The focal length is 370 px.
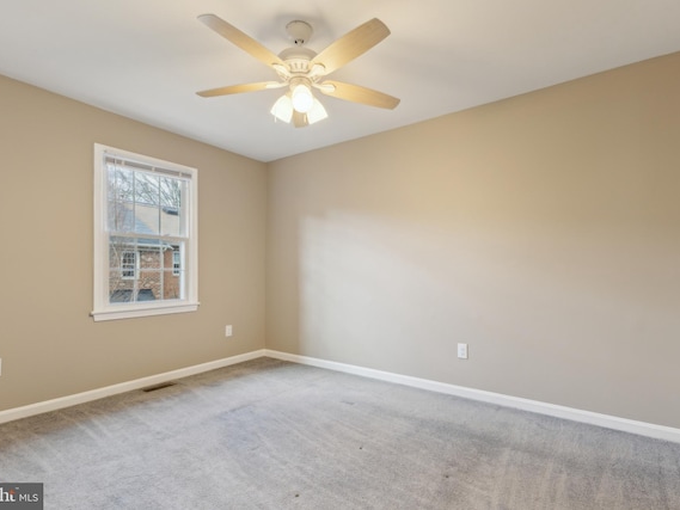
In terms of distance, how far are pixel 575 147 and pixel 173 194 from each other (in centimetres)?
353

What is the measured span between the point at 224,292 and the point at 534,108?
341cm

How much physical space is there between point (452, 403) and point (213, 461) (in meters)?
1.83

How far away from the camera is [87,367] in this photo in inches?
118

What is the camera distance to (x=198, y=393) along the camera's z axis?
3170 mm

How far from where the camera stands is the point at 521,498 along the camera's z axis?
1751 millimetres

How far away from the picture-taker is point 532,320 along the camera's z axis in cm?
278

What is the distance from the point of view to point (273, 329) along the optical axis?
4472 millimetres

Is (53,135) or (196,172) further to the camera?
(196,172)

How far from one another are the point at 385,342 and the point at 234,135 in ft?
8.26

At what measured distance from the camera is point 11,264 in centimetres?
261

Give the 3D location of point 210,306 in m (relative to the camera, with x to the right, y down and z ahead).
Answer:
(-1.38, 0.55, 3.96)

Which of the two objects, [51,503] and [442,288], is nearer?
[51,503]

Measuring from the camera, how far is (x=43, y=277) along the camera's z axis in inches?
109

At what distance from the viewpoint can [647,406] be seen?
7.74 feet

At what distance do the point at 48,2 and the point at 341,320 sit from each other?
3.17 meters

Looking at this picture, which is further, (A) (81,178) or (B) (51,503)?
(A) (81,178)

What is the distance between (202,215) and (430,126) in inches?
96.5

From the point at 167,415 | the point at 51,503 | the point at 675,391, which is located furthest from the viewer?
the point at 167,415

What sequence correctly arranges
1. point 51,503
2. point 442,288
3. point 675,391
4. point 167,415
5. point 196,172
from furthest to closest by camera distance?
point 196,172, point 442,288, point 167,415, point 675,391, point 51,503

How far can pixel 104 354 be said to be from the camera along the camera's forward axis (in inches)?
122

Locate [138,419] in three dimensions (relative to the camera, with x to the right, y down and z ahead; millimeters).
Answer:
(-1434, 1172, 2635)

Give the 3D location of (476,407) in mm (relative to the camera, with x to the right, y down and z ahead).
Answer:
(1053, 1182, 2845)
